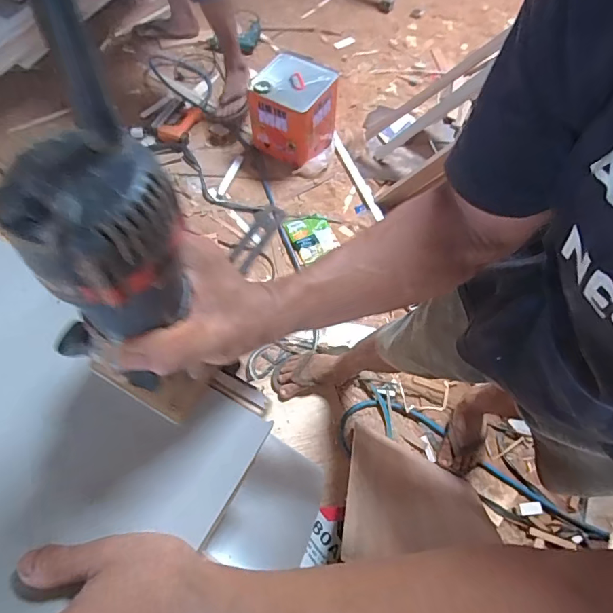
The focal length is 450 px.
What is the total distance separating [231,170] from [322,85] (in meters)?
0.420

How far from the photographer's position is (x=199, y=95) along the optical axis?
1.788 meters

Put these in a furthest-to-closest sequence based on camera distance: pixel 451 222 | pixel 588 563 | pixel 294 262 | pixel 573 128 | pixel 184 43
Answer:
pixel 184 43, pixel 294 262, pixel 451 222, pixel 573 128, pixel 588 563

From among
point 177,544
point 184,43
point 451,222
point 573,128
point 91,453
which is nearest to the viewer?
point 573,128

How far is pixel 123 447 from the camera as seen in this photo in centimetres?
34.1

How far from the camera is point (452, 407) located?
4.061 ft

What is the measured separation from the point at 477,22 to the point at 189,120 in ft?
4.719

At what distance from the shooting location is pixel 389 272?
36.9cm

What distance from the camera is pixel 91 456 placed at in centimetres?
33.7

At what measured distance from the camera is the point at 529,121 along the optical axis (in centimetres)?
28.8

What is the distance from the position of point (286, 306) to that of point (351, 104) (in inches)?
66.94

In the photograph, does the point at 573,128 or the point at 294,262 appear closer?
the point at 573,128

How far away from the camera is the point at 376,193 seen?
5.124 ft

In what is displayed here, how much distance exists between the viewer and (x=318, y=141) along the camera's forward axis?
63.21 inches

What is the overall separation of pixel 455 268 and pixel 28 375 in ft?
1.213

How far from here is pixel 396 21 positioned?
2.089m

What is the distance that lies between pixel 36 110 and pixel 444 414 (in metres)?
1.804

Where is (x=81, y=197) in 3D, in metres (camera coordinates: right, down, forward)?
(-0.096, -0.046, 0.187)

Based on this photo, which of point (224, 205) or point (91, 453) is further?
point (224, 205)

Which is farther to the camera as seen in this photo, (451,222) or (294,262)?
(294,262)

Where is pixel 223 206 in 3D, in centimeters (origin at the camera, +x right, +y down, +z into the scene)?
(-28.6, -34.1, 151.8)

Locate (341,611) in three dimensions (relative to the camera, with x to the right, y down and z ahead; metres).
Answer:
(0.017, 0.152, 0.226)

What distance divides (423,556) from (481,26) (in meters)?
2.456
